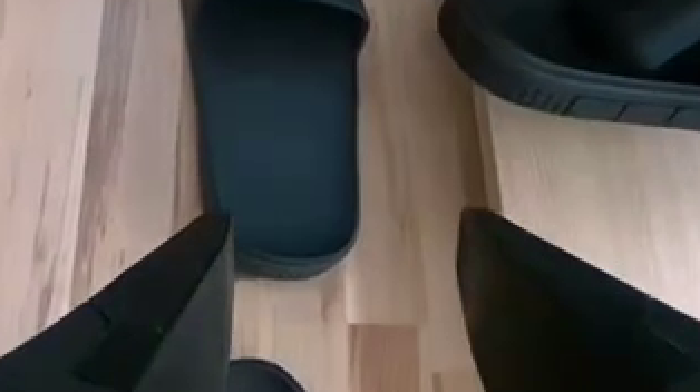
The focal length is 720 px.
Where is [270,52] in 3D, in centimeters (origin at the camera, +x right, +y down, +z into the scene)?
(-4.2, -7.5, 36.8)

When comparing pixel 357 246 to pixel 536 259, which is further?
pixel 357 246

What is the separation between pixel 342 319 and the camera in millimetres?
366

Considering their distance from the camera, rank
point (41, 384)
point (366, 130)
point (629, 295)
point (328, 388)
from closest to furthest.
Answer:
point (41, 384), point (629, 295), point (328, 388), point (366, 130)

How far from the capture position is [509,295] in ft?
0.296

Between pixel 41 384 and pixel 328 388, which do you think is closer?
pixel 41 384

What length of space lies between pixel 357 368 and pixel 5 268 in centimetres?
17.1

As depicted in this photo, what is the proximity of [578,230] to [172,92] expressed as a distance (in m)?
0.219

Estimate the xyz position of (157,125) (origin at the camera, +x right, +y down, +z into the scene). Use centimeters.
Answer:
(-10.0, -3.6, 36.3)

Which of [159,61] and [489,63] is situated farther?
[159,61]

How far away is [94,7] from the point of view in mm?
371

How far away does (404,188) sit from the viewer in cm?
40.1

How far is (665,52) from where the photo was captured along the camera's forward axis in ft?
1.078

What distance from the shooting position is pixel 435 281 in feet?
1.281

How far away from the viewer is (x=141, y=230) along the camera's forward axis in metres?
0.345

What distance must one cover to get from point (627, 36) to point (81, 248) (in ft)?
0.874

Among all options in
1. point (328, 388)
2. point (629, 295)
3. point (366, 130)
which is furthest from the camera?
point (366, 130)

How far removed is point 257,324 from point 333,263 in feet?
0.152

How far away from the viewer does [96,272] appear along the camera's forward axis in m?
0.332

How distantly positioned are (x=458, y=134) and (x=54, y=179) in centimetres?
22.4

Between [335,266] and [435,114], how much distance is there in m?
0.113

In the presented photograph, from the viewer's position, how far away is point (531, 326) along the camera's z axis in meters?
0.085

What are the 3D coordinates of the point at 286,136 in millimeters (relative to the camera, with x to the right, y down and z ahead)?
(-32, -30, 357)
